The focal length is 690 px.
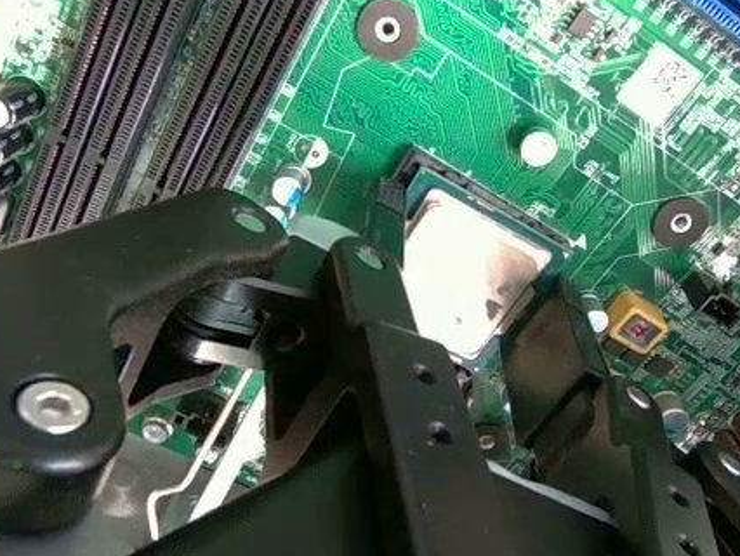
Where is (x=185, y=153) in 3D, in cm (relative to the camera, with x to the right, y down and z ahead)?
(-3.7, -2.5, 14.3)

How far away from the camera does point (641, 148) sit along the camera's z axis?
0.463ft

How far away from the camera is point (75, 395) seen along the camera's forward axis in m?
0.068

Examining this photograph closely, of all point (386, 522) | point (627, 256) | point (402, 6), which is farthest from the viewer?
point (627, 256)

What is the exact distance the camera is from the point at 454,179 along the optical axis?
5.71 inches

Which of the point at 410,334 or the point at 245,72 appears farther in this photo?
the point at 245,72

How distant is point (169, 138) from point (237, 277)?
0.166ft

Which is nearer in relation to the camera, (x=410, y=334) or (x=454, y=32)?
(x=410, y=334)

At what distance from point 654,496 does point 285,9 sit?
4.04 inches

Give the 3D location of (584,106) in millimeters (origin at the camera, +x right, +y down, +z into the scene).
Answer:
(44, -35, 138)

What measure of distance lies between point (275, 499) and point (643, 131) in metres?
0.109

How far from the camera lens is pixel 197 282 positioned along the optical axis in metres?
0.097

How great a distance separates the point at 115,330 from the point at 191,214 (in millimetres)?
28

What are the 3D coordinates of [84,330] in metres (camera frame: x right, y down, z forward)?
(-0.031, 0.006, 0.076)

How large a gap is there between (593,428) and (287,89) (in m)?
0.088

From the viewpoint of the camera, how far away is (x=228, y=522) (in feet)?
0.216

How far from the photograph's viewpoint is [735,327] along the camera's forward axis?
0.159 m

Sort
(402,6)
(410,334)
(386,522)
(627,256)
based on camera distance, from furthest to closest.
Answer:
(627,256) → (402,6) → (410,334) → (386,522)

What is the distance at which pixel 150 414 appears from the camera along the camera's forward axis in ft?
0.604

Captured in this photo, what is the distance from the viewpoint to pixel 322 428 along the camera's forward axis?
9.5 cm

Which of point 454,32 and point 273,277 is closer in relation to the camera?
point 273,277

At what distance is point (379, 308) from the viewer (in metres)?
0.101

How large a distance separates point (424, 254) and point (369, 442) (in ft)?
0.247
